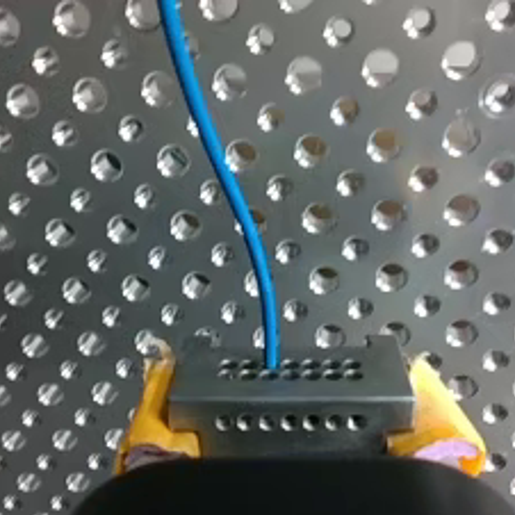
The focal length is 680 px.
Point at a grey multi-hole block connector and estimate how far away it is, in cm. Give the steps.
Position in the image: (324, 404)
Edges: (169, 398), (413, 394)
Span in the image = sqrt((413 - 169)**2 + (398 - 394)**2) = 244 px
Physical span ~ 4.0 cm
Depth = focal length * physical span / span in the image = 680 * 4.0 / 244 = 11.1 cm
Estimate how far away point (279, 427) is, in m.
0.112
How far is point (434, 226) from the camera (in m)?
0.196
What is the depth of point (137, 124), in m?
0.196
